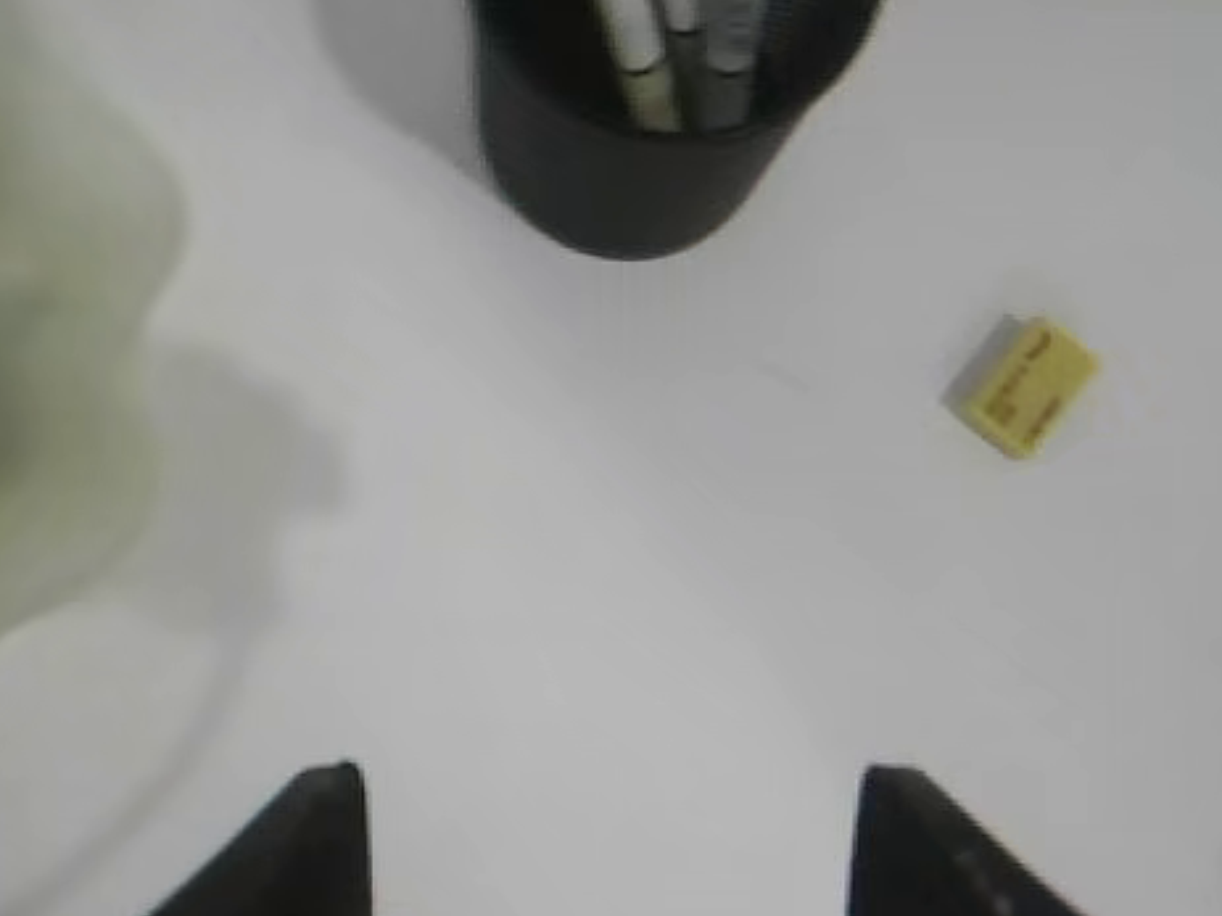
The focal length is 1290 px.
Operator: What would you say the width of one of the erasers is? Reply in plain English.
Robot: Around 0.028 m across.
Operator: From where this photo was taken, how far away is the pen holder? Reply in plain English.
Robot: 0.305 m.
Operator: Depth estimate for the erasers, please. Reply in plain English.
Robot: Roughly 0.339 m.
